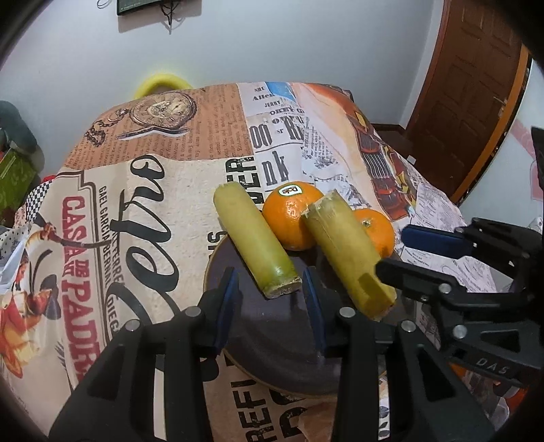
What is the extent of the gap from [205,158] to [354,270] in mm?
239

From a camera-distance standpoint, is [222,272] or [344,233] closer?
[344,233]

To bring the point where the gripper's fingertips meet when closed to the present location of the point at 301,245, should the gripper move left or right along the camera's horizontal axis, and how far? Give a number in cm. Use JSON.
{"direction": "right", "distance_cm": 2.6}

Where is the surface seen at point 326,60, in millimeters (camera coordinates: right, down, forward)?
(340, -996, 1006)

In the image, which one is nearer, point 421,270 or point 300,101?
point 421,270

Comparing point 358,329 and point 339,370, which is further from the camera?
point 339,370

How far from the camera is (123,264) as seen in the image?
6.23 inches

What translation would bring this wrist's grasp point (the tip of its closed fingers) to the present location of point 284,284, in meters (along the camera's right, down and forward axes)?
(0.009, 0.013, 0.017)

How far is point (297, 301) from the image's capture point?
0.169 meters

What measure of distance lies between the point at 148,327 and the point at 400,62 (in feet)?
6.619

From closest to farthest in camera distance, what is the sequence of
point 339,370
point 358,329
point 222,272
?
point 358,329 < point 339,370 < point 222,272

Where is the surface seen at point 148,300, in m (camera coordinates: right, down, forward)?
(-0.110, 0.072, 0.151)

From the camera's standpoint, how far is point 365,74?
1.156m

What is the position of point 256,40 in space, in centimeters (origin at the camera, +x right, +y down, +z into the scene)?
(-8.3, -93.5, 79.7)

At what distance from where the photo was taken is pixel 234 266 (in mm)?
174

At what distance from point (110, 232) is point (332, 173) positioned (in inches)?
11.55

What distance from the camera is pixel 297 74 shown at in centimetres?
104.3

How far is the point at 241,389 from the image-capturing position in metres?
0.117

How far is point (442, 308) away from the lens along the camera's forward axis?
0.067 meters

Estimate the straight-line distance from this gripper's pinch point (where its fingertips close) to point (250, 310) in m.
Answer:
0.048

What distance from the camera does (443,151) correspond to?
133.7 centimetres

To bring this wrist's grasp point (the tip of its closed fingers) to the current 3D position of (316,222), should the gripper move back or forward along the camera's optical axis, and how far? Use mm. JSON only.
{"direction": "forward", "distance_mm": 19}

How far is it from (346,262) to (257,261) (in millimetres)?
68

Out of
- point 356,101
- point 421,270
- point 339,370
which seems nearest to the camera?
point 421,270

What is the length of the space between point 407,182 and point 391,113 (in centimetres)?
183.0

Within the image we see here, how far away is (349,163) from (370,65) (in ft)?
4.750

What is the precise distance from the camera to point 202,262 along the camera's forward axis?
7.43 inches
